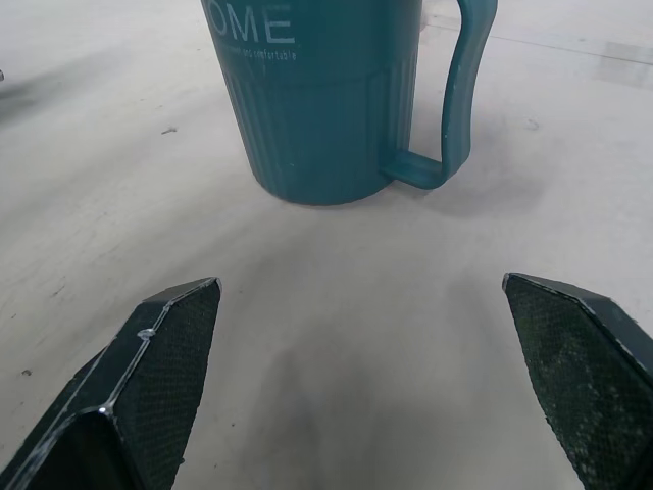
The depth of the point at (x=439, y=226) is 14.7 cm.
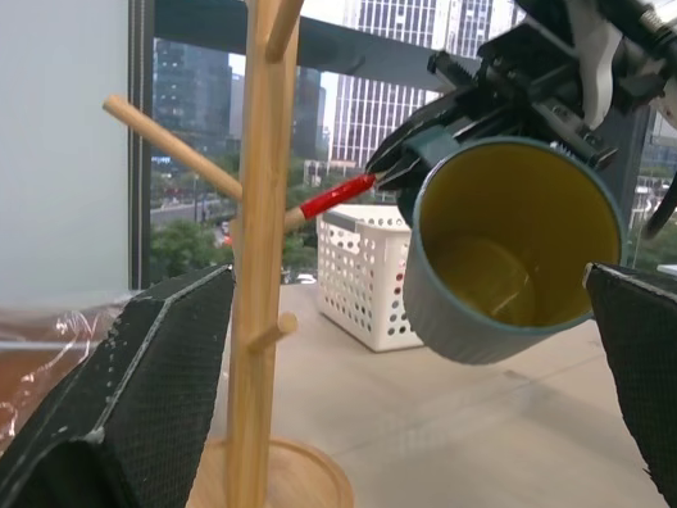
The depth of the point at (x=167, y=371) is 7.0 cm.
